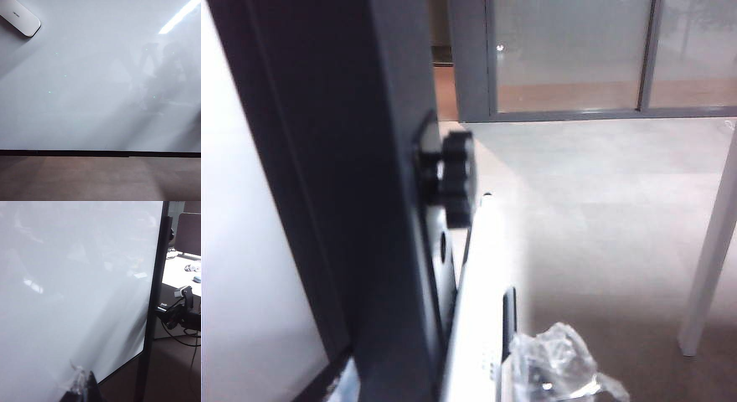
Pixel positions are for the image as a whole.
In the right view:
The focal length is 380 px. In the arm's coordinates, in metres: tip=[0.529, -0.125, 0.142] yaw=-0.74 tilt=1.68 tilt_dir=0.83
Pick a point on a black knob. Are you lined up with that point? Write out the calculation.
Black knob: at (453, 177)
Going straight down, the gripper lands at: (438, 348)
Gap right in the picture ≈ 0.007 m
Gap up in the picture ≈ 0.005 m
Picture right, in the arm's axes = (cos(yaw), sin(yaw)) = (cos(-0.74), sin(-0.74)) = (0.738, -0.674)
Picture up, in the arm's axes = (-sin(yaw), cos(yaw)) = (0.674, 0.738)
Move = gap right · picture right + gap up · picture up = 0.007 · (0.738, -0.674) + 0.005 · (0.674, 0.738) = (0.009, -0.001) m
Target = tip + move = (0.529, -0.125) + (0.009, -0.001) = (0.538, -0.126) m
Length of the move = √(0.009² + (-0.001)²) = 0.009 m
Lined up (within 0.02 m)? 0.009 < 0.02, so yes
